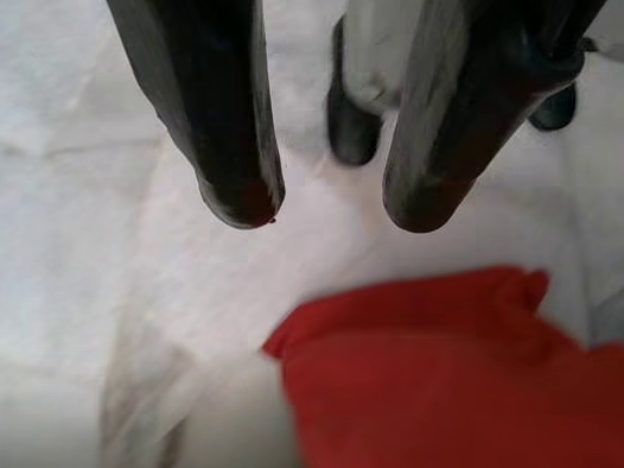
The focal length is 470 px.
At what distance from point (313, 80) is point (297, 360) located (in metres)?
0.35

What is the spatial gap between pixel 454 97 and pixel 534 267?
2.089 feet

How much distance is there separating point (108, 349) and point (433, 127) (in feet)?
2.09

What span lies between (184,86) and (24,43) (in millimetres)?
681

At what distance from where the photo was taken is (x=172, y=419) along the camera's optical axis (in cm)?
62.4

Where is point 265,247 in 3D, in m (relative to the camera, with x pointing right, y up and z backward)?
(-0.061, -0.019, -0.618)

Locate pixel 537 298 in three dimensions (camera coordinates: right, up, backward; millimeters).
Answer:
(297, -85, -599)

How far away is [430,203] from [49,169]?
635 millimetres

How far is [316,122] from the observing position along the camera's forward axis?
24.22 inches

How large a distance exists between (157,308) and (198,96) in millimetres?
598

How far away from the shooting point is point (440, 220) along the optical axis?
0.307ft

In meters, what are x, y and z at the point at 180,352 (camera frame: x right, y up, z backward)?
(-0.173, -0.157, -0.620)

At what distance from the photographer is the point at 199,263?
61.6cm

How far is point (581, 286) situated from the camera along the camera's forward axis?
2.077ft

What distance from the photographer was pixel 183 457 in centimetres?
62.8

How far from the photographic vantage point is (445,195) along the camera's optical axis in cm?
8.4

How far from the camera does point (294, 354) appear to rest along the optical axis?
525mm

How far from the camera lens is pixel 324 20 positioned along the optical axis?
611 millimetres
